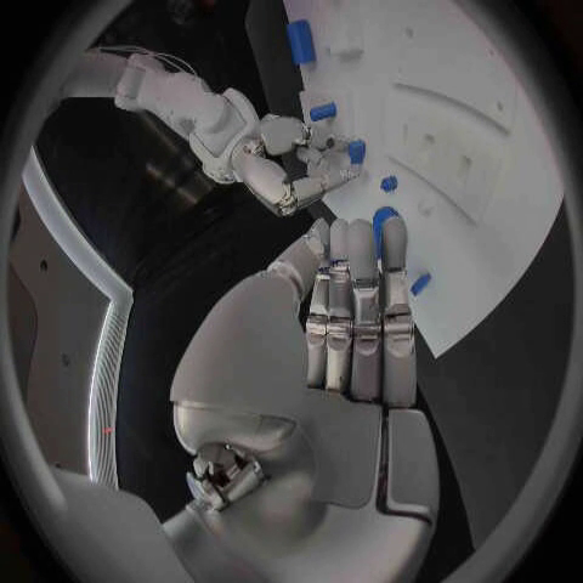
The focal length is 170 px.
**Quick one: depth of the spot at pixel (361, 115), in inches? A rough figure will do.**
It's 6 in away.

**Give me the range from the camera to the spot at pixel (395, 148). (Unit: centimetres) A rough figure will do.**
Close to 14 cm.

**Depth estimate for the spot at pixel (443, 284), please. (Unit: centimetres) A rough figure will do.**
Somewhere near 15 cm.

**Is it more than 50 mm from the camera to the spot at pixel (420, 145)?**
Yes.

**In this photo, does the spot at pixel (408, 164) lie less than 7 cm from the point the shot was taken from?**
No.

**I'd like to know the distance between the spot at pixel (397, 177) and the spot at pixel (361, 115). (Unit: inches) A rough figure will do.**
My estimate is 3 in.

